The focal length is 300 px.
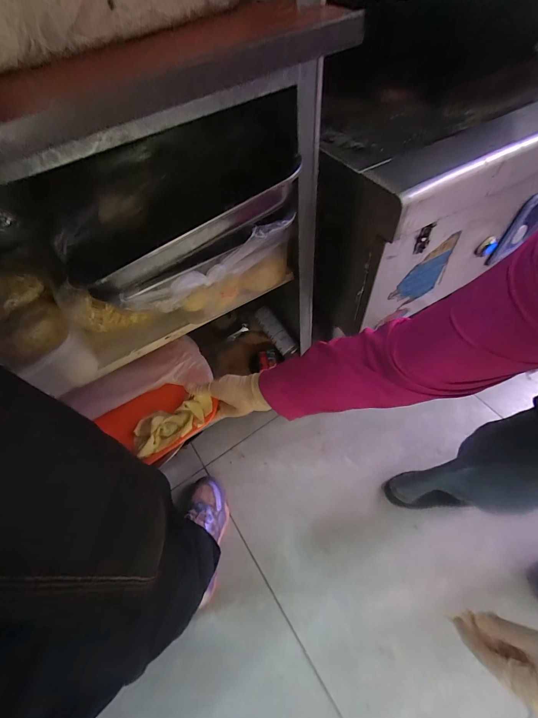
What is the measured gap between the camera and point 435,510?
2.468 feet

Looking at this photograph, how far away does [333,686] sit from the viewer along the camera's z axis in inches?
24.42

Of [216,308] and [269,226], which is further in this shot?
[216,308]

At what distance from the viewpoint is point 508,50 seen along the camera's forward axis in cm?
42.2

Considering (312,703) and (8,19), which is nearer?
(8,19)

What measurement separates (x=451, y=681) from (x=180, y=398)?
2.586 ft

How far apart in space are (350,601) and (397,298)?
68.9cm

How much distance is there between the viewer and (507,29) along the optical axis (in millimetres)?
395

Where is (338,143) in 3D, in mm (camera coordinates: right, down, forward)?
(97, -302, 415)

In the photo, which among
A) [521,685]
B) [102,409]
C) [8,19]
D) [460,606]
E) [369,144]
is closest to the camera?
[8,19]

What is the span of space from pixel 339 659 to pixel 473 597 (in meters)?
0.328

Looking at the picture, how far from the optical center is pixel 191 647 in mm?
671

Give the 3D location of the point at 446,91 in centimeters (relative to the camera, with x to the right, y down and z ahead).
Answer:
(25.5, -38.5, 42.5)

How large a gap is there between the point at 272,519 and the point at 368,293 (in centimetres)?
61.4

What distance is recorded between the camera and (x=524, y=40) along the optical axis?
42.4 centimetres

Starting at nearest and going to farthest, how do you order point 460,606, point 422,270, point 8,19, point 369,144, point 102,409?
1. point 8,19
2. point 369,144
3. point 422,270
4. point 102,409
5. point 460,606

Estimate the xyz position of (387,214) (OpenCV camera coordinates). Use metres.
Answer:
(0.175, -0.214, 0.439)

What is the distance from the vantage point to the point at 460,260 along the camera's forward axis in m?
0.555

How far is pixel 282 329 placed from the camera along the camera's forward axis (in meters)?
0.785

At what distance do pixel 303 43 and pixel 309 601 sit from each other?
93.3 centimetres

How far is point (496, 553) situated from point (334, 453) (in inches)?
16.66

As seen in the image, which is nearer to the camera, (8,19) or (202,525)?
(8,19)

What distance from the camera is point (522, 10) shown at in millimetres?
387
